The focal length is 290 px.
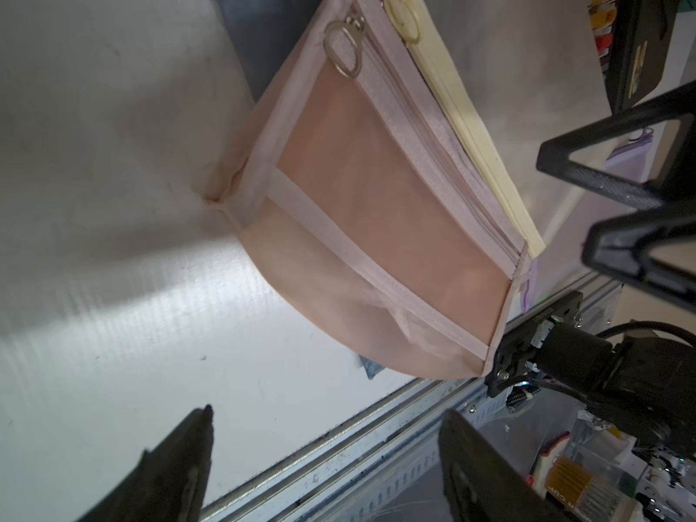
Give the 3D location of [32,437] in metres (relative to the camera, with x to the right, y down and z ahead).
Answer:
(-0.144, 0.076, 0.122)

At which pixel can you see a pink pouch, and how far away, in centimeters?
[384,202], 16.2 centimeters

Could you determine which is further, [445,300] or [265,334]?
[445,300]

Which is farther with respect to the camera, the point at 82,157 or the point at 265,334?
the point at 265,334

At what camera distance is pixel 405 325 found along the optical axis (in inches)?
7.46

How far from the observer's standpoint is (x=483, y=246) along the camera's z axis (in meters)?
0.224

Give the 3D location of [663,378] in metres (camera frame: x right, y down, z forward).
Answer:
(0.295, 0.103, 0.298)

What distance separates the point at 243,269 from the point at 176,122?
2.80 inches

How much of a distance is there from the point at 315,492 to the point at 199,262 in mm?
208

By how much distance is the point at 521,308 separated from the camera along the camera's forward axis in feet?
1.033

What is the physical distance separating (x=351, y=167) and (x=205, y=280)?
0.092 m

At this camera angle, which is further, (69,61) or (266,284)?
(266,284)

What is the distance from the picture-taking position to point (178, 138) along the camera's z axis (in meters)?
0.118

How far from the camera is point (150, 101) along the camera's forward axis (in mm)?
110

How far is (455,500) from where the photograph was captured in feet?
0.281

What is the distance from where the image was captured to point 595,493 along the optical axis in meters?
0.598

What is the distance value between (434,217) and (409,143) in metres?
0.049

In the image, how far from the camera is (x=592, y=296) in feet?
1.567
